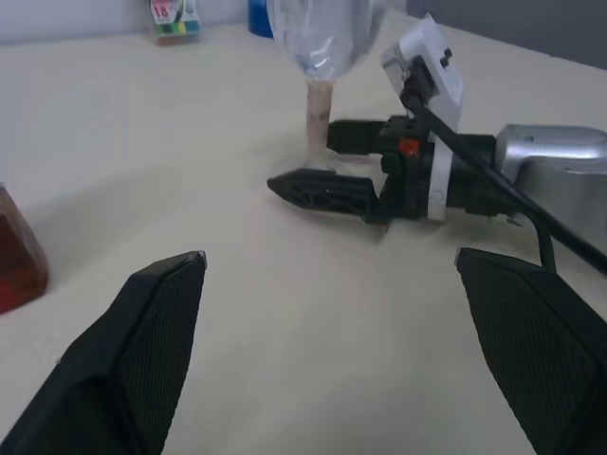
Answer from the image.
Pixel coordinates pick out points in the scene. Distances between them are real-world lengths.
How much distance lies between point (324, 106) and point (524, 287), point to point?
around 7.5 inches
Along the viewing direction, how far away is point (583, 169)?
around 7.5 inches
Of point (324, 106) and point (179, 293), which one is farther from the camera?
point (324, 106)
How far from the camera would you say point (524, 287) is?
around 2.9 inches
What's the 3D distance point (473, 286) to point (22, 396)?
around 7.3 inches
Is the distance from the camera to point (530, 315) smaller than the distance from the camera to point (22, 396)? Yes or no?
yes
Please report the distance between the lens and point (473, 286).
around 3.7 inches
